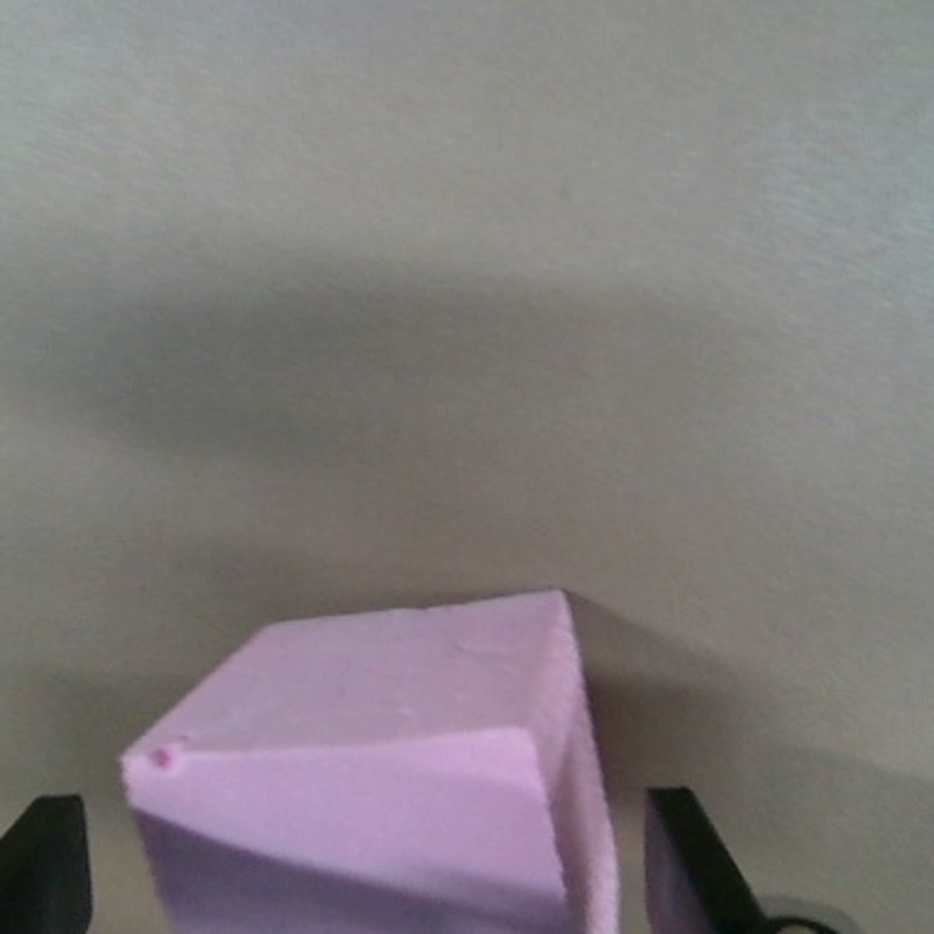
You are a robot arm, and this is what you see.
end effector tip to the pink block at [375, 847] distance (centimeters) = 4
